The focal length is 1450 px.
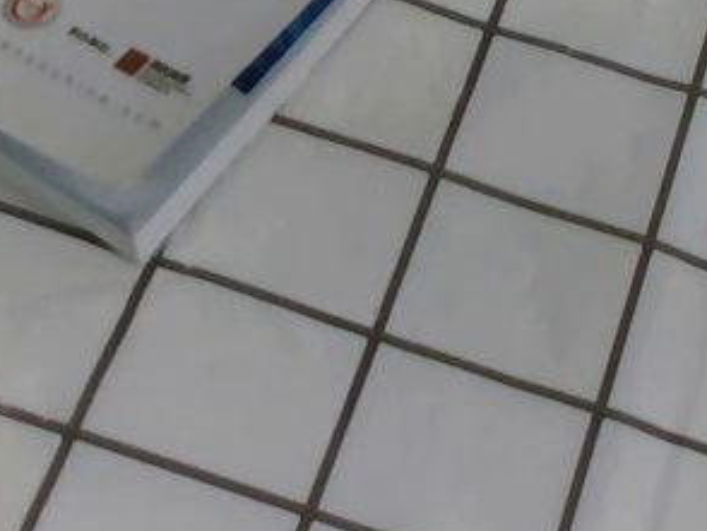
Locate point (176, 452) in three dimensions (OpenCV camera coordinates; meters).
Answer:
(-0.033, 0.035, 0.279)

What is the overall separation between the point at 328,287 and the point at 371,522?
0.159 ft

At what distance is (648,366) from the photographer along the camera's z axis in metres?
0.29

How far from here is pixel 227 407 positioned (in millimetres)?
283

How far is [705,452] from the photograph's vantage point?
0.29 meters

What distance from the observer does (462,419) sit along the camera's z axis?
28.5 centimetres

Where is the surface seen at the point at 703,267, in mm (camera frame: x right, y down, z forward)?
(73, 0, 301)

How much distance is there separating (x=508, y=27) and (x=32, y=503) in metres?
0.14

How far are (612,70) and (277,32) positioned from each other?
0.241 feet

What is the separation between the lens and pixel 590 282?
0.30m

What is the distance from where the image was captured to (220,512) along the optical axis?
275mm

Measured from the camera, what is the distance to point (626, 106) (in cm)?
31.4

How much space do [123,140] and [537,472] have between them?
10.4 centimetres

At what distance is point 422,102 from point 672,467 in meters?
0.09

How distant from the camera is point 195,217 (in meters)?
0.30

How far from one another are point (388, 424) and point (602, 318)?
0.163ft

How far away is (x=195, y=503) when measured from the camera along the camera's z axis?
27.6 centimetres

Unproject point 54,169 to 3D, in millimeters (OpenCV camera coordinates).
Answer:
(-57, -19, 289)
